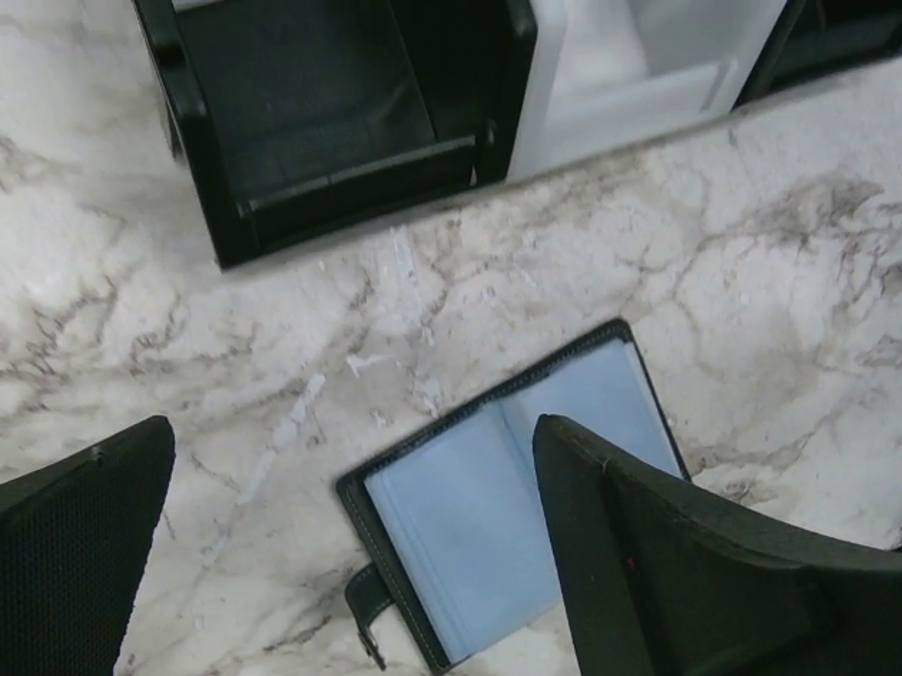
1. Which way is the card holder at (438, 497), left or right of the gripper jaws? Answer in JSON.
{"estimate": "right"}
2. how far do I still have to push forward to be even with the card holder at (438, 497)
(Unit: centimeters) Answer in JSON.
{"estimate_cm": 4}
